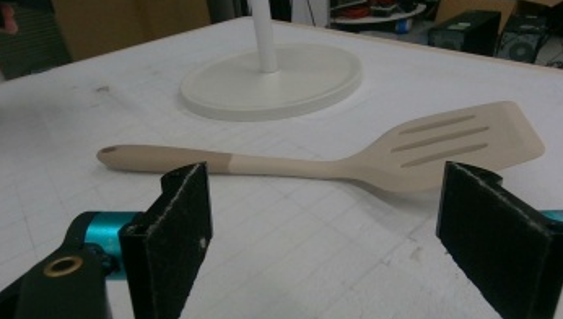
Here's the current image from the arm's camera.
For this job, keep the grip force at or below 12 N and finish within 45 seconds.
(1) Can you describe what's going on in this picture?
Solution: A beige slotted spatula lies across a white tabletop, just beyond the two dark jaws of a gripper. Behind it stands a round white base with a pole rising from it. Farther back there are brown cardboard and some dark equipment beyond the table.
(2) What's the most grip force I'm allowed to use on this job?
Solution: The grip force limit is 12 N.
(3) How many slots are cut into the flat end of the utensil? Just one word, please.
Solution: Three
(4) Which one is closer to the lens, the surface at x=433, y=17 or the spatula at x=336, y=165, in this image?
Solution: spatula at x=336, y=165
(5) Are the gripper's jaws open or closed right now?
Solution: The gripper is open, with a wide gap between its jaws.
